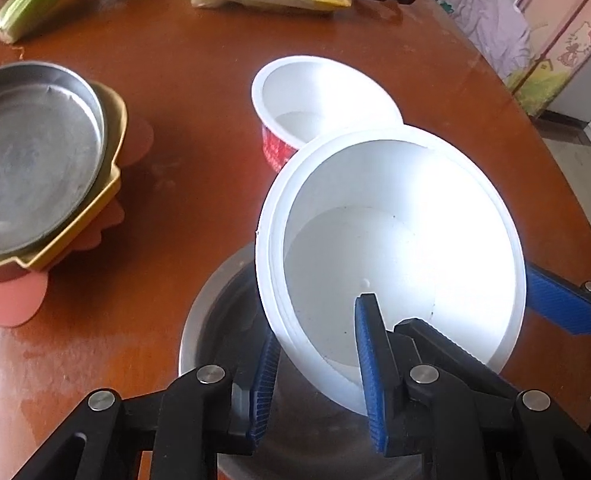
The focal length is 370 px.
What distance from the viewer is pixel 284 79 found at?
251mm

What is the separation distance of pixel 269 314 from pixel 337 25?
0.422 m

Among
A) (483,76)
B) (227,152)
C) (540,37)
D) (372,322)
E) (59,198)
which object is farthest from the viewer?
(540,37)

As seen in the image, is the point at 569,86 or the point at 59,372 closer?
the point at 59,372

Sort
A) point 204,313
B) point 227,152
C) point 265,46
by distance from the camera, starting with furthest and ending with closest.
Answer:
1. point 265,46
2. point 227,152
3. point 204,313

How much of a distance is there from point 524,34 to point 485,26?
157mm

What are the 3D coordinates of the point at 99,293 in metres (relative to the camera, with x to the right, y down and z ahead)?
(-0.113, 0.033, 0.189)

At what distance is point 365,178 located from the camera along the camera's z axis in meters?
0.152

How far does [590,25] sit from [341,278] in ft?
7.490

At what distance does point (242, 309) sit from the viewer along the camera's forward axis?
0.174 meters

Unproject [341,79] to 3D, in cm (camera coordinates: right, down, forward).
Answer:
(3.5, -12.4, 26.3)

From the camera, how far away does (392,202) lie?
16.5cm

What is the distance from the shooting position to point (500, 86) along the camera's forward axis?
1.497ft

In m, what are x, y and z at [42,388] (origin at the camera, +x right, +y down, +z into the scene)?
(-0.139, 0.084, 0.153)

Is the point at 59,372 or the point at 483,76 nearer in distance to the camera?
the point at 59,372

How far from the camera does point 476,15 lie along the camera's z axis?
1.047 metres

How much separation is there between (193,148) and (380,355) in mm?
214

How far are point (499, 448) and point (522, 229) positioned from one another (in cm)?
30.2

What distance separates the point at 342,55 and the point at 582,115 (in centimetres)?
293.3

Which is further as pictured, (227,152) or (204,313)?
(227,152)

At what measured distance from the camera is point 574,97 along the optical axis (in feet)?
6.229

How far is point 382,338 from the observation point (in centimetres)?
9.5

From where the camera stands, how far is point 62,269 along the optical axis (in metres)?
0.188
